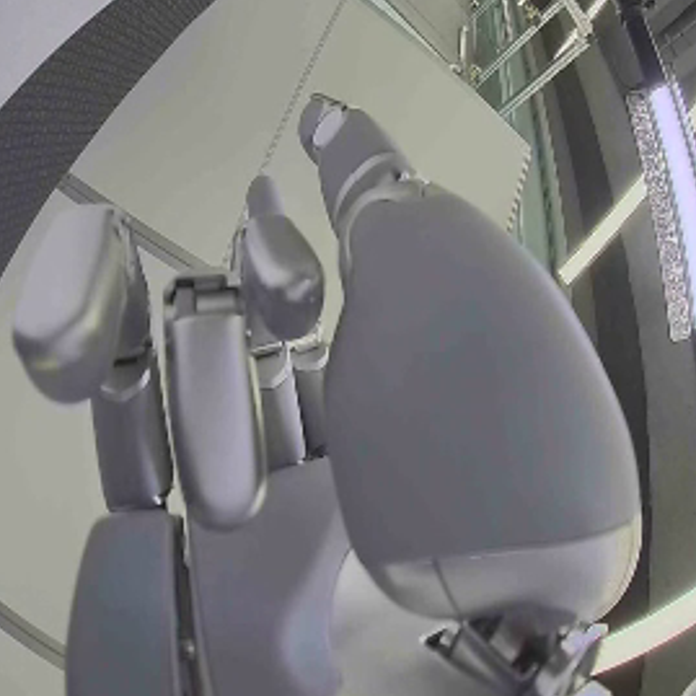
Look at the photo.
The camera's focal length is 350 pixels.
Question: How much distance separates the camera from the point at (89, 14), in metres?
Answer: ~0.182m.

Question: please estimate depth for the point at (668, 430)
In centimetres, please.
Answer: ~176.8cm.

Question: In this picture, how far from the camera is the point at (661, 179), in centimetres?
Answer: ~43.3cm.

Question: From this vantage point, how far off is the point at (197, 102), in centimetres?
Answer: ~96.9cm.

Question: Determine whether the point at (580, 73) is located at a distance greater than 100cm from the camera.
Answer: Yes.

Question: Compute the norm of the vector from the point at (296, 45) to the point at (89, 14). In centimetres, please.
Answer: ~111.4cm.

